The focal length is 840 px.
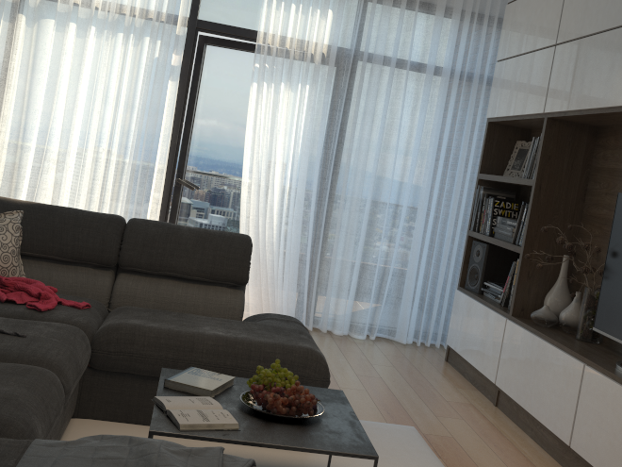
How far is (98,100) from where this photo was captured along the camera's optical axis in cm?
565

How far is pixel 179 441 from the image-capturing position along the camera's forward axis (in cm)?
340

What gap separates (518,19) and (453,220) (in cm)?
150

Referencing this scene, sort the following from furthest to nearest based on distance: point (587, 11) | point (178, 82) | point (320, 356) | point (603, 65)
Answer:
point (178, 82) > point (587, 11) > point (603, 65) > point (320, 356)

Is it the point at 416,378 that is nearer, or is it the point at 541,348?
the point at 541,348

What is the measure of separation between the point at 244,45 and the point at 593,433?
148 inches

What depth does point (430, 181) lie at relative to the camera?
235 inches

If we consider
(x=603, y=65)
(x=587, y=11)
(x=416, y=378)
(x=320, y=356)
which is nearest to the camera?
(x=320, y=356)

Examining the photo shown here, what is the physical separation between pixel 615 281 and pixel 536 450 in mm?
909

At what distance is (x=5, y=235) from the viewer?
3929mm

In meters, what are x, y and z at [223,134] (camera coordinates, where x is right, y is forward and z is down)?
(-0.65, 6.20, -0.74)

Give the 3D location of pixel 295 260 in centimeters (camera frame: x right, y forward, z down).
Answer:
(-11, 584, 19)

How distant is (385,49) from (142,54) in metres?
1.70

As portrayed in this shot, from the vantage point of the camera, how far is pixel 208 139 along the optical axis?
621cm

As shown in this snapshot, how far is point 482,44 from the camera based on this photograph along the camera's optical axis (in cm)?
590

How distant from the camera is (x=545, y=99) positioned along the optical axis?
467cm

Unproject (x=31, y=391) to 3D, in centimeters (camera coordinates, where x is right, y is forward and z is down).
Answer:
(-81, 248, 46)

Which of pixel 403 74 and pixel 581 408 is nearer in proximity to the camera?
pixel 581 408

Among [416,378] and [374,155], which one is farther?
[374,155]

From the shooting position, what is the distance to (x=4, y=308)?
3.46 m

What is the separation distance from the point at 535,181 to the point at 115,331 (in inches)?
98.3

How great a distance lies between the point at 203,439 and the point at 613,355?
2323mm

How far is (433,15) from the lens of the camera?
19.3ft
